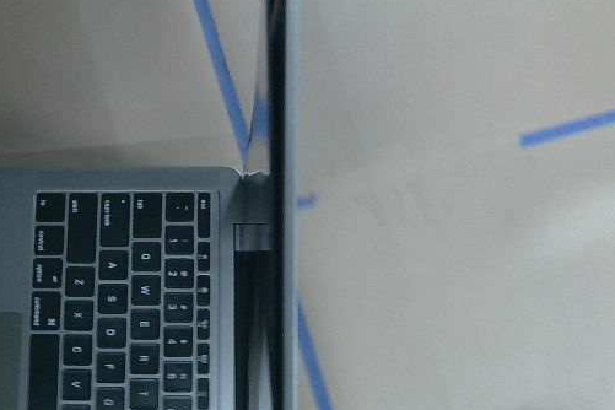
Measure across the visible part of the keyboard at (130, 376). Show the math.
True size ≈ 9.9 cm
Opposite edges: (29, 376), (210, 377)
Apparent size = √((210 − 29)² + (377 − 376)²) = 181 px
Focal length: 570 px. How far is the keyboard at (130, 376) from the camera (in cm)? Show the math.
Distance = focal length × true size ÷ apparent size = 570 × 9.9 ÷ 181 = 31.2 cm
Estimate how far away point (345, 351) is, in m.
0.378
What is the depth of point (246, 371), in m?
0.313
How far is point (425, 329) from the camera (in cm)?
39.1
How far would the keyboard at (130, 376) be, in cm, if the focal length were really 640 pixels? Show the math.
Distance = focal length × true size ÷ apparent size = 640 × 9.9 ÷ 181 = 35.0 cm
